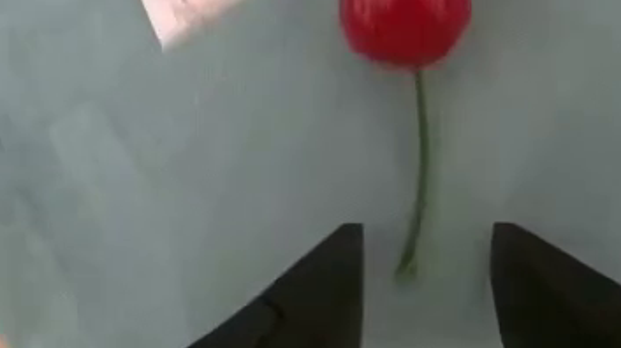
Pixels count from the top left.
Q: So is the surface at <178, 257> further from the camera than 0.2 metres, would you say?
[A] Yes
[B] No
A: [B]
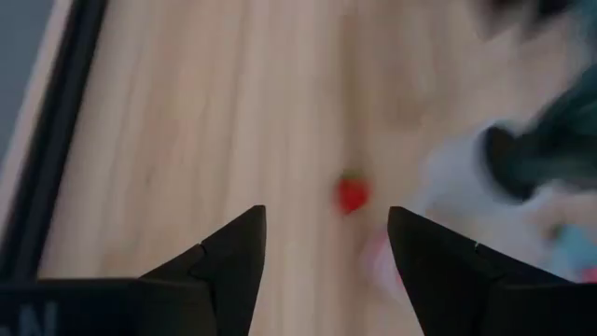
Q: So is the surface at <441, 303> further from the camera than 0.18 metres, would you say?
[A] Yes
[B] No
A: [B]
